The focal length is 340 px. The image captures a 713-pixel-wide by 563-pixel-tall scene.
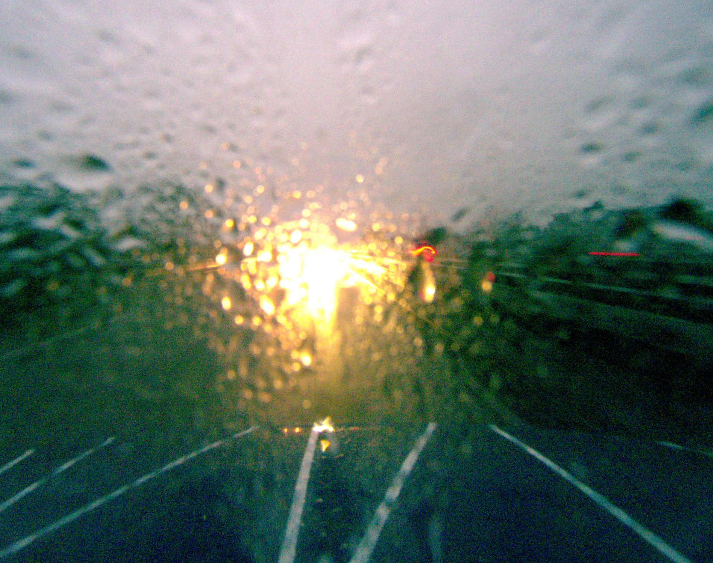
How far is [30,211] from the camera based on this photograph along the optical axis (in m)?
19.8

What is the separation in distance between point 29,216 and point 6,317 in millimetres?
15631

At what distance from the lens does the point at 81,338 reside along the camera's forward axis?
21.3ft

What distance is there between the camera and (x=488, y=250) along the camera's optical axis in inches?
1522

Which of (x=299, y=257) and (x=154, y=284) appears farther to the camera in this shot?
(x=299, y=257)

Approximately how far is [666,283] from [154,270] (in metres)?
19.6

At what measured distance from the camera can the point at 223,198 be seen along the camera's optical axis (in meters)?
41.5

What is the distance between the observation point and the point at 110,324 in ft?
25.2

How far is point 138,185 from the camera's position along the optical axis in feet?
115

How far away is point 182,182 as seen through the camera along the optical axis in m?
44.4

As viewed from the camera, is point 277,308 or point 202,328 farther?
point 277,308

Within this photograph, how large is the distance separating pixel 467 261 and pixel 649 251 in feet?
19.7

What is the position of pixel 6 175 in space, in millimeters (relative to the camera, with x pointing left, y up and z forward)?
(17791, 5340, 15079)

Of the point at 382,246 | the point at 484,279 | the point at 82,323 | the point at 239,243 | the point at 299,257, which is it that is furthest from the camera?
the point at 382,246

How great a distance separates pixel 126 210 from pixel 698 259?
49.4 metres

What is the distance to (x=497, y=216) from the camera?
237ft

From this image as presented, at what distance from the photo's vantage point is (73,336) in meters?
6.66

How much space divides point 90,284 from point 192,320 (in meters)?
7.57

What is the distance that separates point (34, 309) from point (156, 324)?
5453mm

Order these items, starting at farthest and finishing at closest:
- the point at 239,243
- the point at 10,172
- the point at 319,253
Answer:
the point at 239,243 > the point at 319,253 > the point at 10,172

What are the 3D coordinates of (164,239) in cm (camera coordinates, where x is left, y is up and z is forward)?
(2439, 526, 4046)

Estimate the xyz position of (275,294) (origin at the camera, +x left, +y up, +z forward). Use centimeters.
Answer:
(309, -46, 1257)
